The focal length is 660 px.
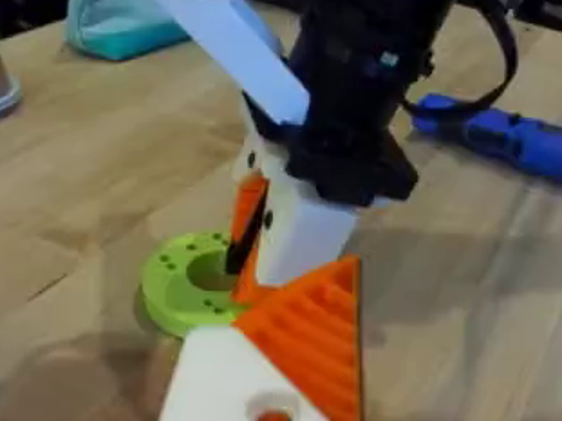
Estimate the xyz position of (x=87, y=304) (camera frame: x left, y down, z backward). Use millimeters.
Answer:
(114, 56, -404)

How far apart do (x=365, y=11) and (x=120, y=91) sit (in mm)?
414

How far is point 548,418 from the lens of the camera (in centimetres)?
34.4

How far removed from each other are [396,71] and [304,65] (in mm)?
41

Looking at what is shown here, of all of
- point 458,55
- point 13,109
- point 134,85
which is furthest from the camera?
point 458,55

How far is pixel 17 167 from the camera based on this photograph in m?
0.523

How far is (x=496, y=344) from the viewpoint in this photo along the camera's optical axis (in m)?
0.389

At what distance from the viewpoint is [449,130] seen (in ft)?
1.892

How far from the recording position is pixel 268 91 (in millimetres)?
278

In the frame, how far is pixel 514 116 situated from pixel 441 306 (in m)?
0.222

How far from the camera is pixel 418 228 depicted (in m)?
0.483

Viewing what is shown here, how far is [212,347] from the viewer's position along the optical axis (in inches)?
5.93

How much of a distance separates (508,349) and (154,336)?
211 millimetres

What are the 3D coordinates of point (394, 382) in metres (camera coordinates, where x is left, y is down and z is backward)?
(-0.064, 0.097, -0.362)

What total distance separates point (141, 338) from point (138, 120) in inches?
10.35

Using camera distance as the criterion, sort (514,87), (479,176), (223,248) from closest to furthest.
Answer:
(223,248), (479,176), (514,87)

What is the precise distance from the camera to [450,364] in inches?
14.72

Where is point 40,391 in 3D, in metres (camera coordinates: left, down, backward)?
(0.123, 0.093, -0.350)

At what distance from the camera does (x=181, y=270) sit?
1.320 ft

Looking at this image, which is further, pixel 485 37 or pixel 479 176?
pixel 485 37

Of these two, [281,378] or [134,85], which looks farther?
[134,85]

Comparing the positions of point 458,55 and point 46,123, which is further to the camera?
point 458,55

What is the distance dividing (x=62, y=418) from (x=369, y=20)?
241 millimetres
